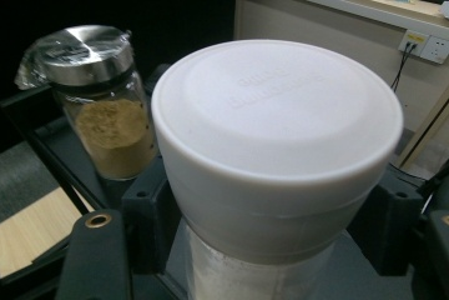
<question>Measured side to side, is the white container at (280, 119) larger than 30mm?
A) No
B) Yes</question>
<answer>B</answer>
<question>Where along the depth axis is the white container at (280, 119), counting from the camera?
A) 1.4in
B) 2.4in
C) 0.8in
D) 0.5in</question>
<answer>B</answer>
